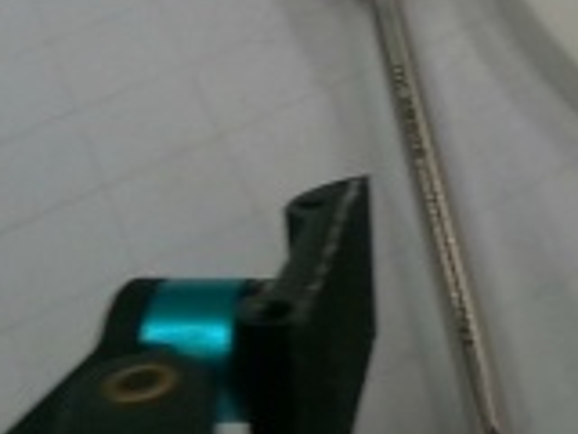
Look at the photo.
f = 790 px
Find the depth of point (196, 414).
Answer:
Approx. 66 mm
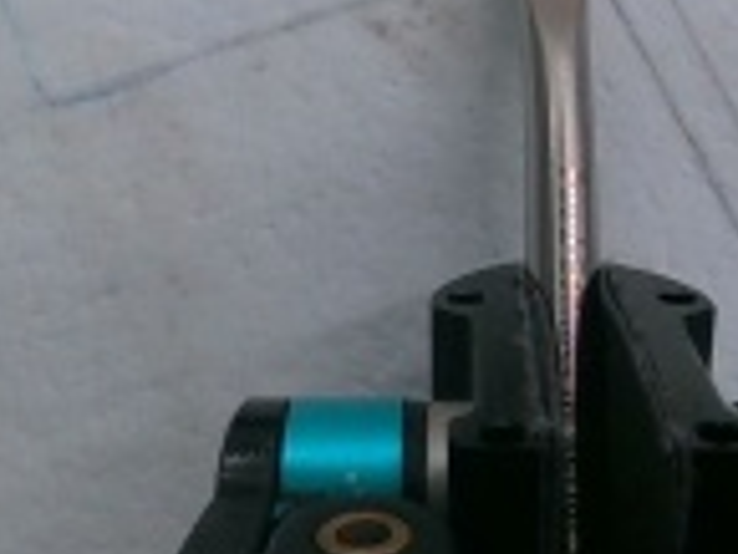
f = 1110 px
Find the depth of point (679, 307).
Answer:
Approx. 89 mm
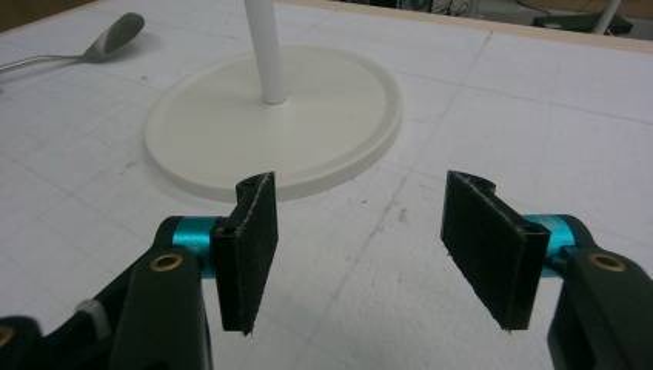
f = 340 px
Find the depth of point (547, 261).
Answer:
Approx. 73 mm
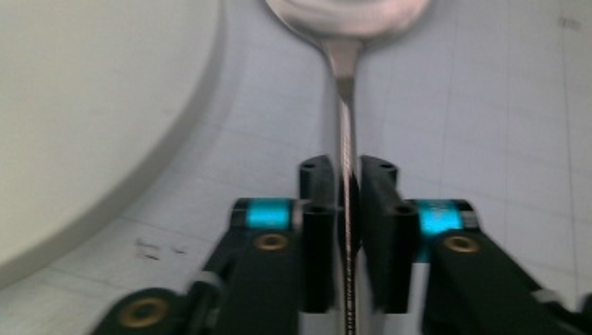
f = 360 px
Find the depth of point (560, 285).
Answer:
Approx. 115 mm
